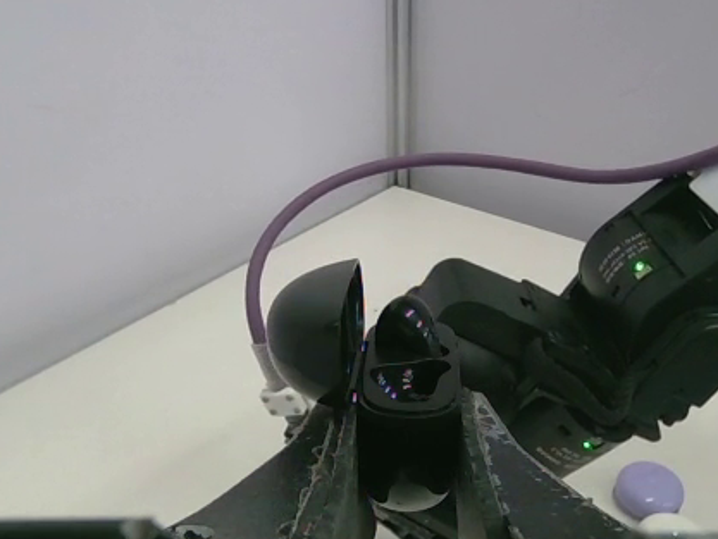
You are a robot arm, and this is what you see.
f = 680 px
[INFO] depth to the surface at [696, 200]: 11.0 in
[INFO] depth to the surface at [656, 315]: 10.2 in
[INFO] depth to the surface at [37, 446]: 22.2 in
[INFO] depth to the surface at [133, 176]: 27.5 in
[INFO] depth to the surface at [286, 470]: 3.8 in
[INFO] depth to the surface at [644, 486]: 18.5 in
